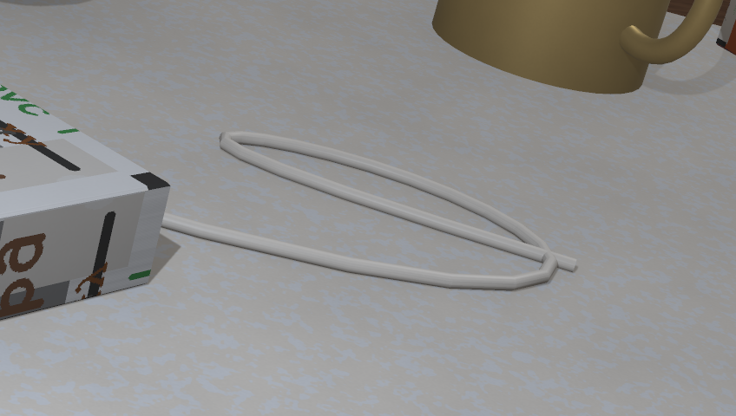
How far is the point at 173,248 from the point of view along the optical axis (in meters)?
0.454

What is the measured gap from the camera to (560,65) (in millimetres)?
684

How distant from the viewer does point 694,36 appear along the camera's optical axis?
2.165ft

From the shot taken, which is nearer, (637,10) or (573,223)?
(573,223)

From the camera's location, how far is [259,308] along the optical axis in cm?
43.4

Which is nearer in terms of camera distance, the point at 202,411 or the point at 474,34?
the point at 202,411

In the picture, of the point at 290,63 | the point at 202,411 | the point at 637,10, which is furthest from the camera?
the point at 637,10

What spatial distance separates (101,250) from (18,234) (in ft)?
0.096

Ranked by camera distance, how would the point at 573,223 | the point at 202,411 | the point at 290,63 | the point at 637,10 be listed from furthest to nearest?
the point at 637,10, the point at 290,63, the point at 573,223, the point at 202,411

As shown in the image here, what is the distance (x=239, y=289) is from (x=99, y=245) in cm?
4.6

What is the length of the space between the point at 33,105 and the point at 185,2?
8.88 inches

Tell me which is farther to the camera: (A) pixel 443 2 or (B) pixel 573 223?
(A) pixel 443 2

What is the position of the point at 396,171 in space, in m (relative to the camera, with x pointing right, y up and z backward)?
(0.009, 0.011, -0.540)

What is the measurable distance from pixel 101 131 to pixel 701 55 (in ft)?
1.199

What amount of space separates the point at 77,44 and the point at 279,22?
107mm

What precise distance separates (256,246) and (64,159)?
6.7 centimetres

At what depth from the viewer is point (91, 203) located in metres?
0.400

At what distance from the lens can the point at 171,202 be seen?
0.482 meters

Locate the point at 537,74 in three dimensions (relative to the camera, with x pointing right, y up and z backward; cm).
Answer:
(6.6, 5.3, -68.6)

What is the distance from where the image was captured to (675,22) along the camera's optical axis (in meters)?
0.846

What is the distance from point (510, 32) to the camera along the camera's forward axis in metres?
0.683

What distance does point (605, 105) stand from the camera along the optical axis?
68.1cm

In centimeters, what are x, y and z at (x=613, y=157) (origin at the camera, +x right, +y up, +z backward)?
(8.7, 1.8, -62.3)
